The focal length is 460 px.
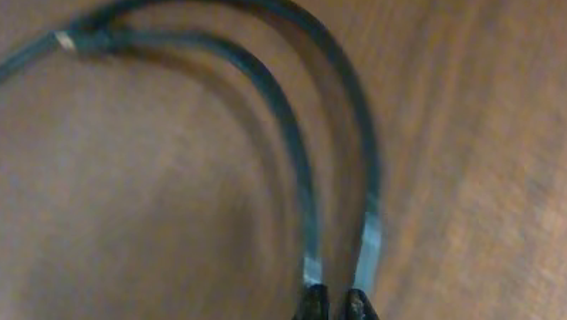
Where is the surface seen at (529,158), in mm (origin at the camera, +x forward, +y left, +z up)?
(114, -64, 0)

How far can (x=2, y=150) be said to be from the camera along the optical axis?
8.35 inches

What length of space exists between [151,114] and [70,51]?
0.06 m

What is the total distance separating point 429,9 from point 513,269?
0.267 feet

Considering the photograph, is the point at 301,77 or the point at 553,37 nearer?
the point at 553,37

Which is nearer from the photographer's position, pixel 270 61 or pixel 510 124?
pixel 510 124

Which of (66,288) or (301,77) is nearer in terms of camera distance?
(301,77)

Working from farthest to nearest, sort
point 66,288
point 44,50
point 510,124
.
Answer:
1. point 44,50
2. point 66,288
3. point 510,124

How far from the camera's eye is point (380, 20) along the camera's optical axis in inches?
5.78

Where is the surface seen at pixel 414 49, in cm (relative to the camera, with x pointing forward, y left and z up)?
(13.9, -4.1, 3.4)

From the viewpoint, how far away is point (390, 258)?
126 millimetres

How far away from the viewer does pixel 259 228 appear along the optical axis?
0.491 ft

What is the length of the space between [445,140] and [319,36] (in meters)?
0.06

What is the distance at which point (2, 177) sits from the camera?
0.21 meters

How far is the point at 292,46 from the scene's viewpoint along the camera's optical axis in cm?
16.1

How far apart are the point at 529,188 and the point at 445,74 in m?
0.04

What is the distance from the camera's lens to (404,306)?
0.12 metres

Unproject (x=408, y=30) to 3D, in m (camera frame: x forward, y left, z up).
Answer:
(0.141, -0.040, 0.041)

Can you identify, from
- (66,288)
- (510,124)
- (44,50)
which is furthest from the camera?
(44,50)

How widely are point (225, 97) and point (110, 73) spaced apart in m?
0.06

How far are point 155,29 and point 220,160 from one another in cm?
6.8

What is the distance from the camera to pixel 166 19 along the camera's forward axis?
0.19 m

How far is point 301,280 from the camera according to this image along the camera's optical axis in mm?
138
